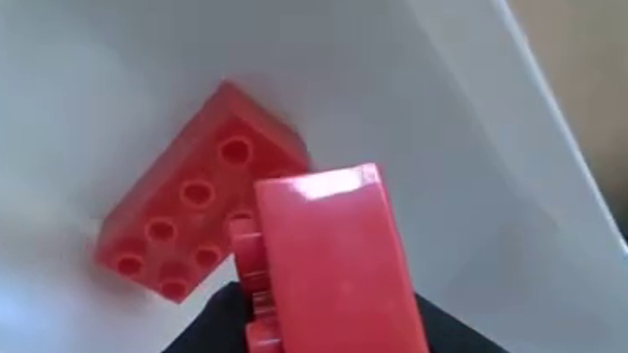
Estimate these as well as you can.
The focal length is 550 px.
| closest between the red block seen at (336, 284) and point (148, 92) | The red block seen at (336, 284) |
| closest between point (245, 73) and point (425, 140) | Point (245, 73) |
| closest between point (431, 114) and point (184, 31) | Point (184, 31) |
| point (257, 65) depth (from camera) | 16.0 cm |
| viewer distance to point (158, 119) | 16.1 cm |
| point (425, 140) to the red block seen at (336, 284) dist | 11.7 cm |
